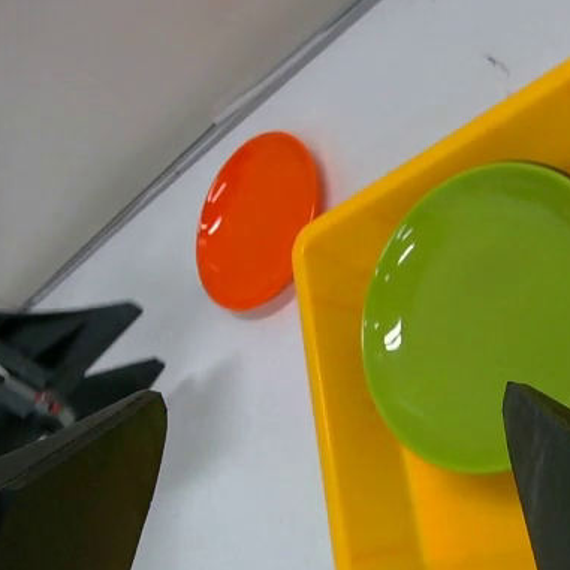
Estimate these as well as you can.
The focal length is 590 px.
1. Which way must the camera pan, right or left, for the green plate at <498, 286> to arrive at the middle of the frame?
right
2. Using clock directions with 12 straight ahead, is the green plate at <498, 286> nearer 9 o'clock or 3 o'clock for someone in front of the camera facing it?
9 o'clock
